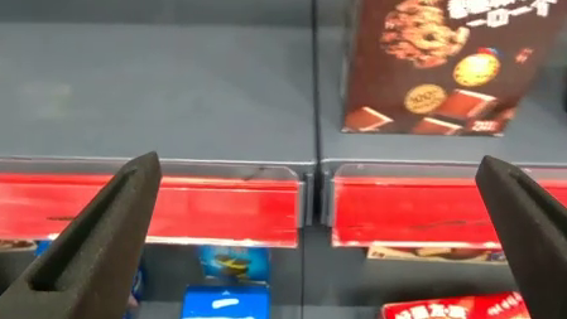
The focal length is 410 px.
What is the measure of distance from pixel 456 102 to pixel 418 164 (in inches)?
1.46

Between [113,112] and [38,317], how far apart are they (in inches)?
7.95

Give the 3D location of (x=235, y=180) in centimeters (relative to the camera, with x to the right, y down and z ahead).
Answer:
(-2.5, 1.2, 22.1)

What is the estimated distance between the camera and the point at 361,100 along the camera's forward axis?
21.7cm

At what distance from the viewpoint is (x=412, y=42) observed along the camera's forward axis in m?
0.19

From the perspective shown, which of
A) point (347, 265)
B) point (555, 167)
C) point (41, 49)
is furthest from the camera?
point (347, 265)

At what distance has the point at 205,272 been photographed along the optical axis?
0.58 meters

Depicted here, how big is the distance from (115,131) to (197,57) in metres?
0.08

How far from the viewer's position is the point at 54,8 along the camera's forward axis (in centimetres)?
33.4

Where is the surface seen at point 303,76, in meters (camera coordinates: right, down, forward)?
(0.013, -0.054, 0.273)

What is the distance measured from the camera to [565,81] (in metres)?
0.26

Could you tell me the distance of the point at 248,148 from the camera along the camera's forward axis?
0.763ft

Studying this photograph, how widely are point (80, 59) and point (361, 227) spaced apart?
22.0cm

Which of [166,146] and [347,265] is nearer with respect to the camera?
[166,146]

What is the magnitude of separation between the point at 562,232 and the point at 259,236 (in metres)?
0.16

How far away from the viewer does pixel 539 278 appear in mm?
90

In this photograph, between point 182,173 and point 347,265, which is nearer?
point 182,173

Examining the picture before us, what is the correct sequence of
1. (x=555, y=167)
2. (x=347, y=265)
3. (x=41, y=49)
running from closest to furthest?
(x=555, y=167)
(x=41, y=49)
(x=347, y=265)

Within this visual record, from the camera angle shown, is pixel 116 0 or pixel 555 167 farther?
pixel 116 0

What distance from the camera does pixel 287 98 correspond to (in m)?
0.26

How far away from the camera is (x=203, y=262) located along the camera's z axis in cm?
55.8

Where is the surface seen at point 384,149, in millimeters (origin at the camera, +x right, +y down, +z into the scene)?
(56, -5, 227)
